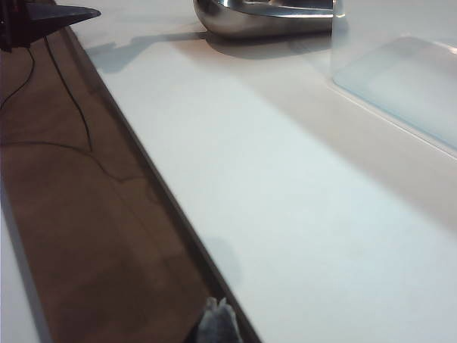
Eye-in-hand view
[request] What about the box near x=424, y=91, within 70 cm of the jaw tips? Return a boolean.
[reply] True
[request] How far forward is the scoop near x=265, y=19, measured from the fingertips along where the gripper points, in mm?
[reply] About 310 mm
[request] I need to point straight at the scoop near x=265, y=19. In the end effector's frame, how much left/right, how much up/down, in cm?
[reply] Right by 2.1 cm, up by 3.9 cm
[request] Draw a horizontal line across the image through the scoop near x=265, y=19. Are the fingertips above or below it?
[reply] Below
